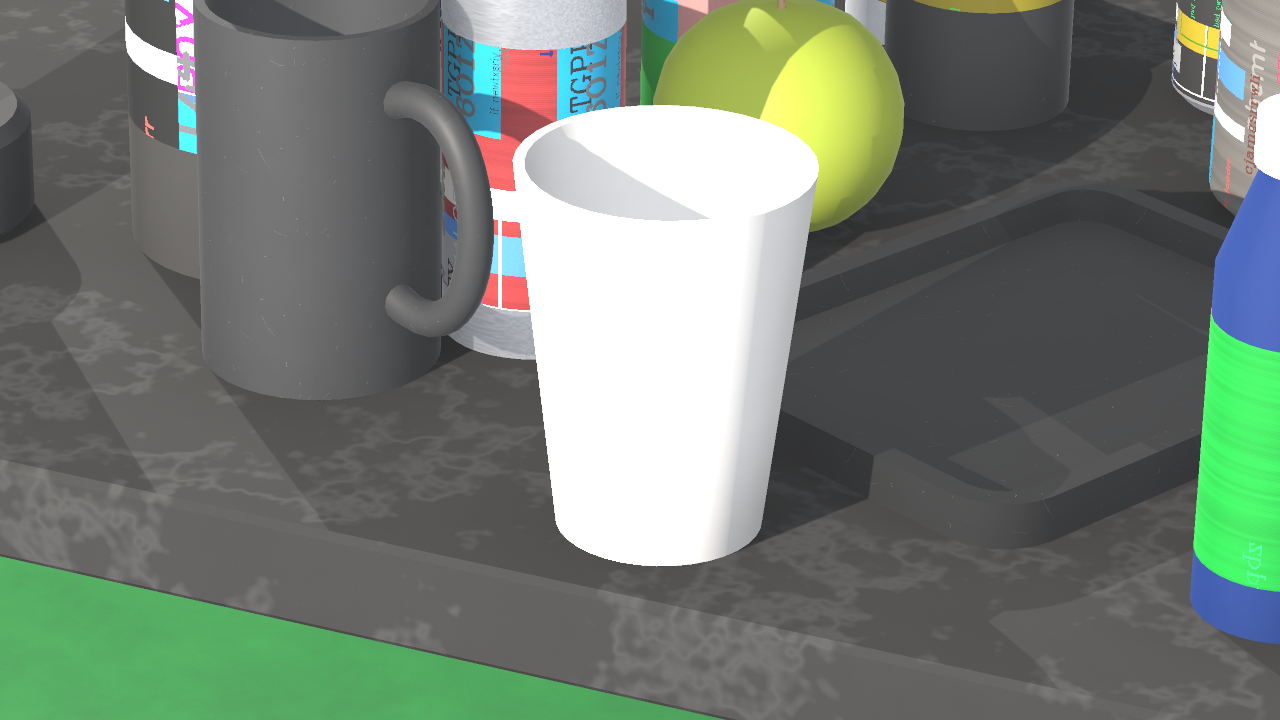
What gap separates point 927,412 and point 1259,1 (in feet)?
0.592

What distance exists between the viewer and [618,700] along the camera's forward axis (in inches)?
99.35

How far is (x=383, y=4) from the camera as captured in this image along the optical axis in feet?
4.357

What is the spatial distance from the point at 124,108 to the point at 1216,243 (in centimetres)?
35.5

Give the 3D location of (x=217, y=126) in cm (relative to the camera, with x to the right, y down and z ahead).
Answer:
(-11.6, -6.4, 129.3)

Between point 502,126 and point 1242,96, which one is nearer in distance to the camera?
point 502,126

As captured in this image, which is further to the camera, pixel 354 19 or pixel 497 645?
pixel 354 19

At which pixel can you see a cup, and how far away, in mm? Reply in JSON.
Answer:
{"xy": [662, 320], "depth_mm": 1190}

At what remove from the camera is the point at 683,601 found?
1.212 m

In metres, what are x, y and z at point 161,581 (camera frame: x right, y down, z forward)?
(-0.129, 0.060, 1.271)

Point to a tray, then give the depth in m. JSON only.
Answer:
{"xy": [1010, 364], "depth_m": 1.336}

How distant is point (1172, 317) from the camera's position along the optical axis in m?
1.366

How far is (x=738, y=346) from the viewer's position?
1200mm

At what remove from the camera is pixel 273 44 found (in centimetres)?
127.0

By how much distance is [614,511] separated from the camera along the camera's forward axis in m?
1.223

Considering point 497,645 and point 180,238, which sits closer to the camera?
point 497,645

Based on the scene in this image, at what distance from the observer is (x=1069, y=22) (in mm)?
1503

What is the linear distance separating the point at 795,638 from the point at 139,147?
0.298 m

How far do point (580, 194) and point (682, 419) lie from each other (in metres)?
0.074
